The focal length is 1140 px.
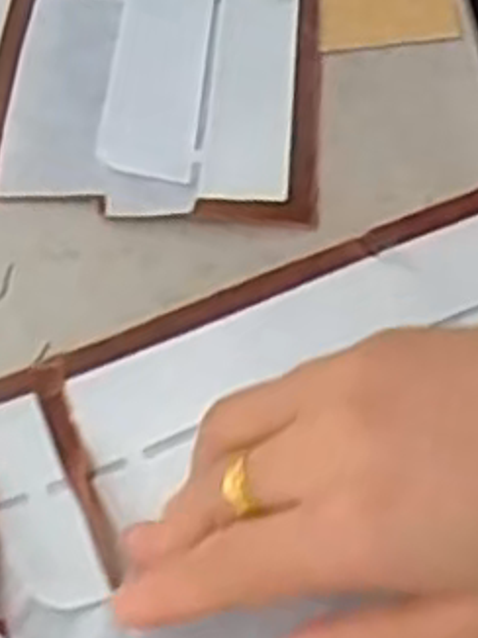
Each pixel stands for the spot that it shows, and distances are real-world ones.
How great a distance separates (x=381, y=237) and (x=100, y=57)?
0.461ft

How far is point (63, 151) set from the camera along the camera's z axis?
0.413 metres

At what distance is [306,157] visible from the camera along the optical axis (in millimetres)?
406

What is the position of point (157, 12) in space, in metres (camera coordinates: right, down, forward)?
(-0.033, -0.125, 0.452)

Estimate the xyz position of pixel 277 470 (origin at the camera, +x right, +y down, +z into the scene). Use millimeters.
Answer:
(9, 36, 281)

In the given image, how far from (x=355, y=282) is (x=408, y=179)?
0.049 m

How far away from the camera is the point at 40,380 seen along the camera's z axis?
35.9 centimetres

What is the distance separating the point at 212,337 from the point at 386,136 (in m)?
0.106

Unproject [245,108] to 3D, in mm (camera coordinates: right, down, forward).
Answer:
(3, -79, 420)

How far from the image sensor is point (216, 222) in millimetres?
397

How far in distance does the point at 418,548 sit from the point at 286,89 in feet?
0.719

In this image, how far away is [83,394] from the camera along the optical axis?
356mm

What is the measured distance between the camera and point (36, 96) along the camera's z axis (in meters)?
0.427

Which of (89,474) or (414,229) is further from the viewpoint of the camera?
(414,229)

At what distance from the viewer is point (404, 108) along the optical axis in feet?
1.373

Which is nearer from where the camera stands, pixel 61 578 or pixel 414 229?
pixel 61 578

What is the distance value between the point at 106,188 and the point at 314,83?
0.092 meters

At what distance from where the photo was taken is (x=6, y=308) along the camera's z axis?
384 mm

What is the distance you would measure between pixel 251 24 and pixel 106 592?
0.230 m

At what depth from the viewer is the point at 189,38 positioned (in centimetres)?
44.5
